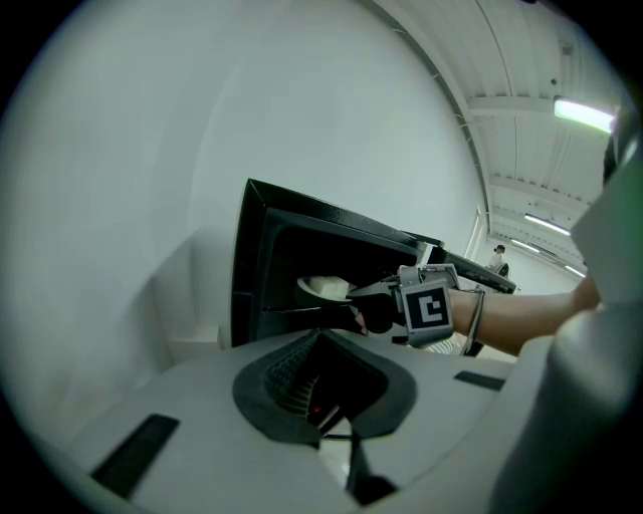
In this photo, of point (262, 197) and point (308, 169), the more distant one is point (308, 169).
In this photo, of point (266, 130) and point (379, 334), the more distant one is point (266, 130).
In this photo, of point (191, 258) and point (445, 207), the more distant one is point (445, 207).
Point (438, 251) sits 273 millimeters from the camera.
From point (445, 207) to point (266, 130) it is 1619 millimeters.
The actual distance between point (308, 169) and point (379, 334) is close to 608 millimeters.
